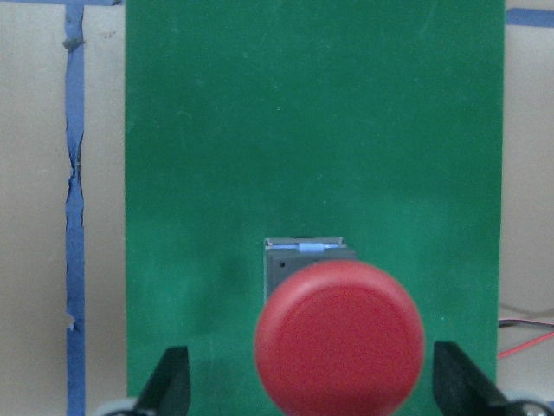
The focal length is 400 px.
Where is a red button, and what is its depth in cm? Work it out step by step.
Location: (339, 347)
Opposite edges: (255, 338), (423, 338)
Apparent span = 423 − 255 = 168 px
Physical span ≈ 4.9 cm
Depth = focal length × physical span ÷ apparent span = 400 × 4.9 ÷ 168 = 11.7 cm
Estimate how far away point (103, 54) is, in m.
0.217
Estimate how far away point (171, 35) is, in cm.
15.3
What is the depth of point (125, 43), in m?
0.152
